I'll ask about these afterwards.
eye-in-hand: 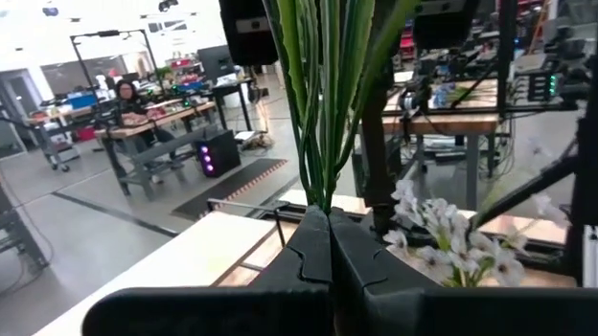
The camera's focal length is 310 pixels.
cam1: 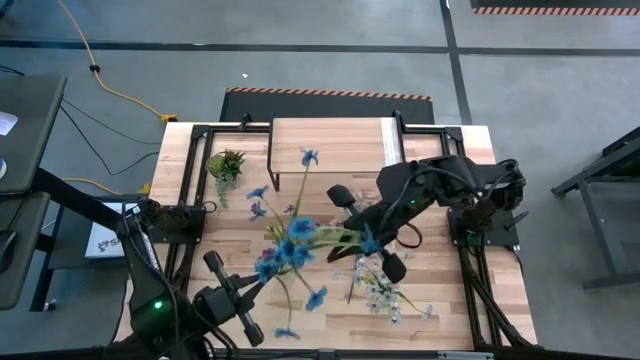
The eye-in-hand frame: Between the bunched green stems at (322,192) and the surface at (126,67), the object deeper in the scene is the surface at (126,67).
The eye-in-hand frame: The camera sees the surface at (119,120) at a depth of 339 centimeters.
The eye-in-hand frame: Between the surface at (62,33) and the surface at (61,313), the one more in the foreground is the surface at (61,313).
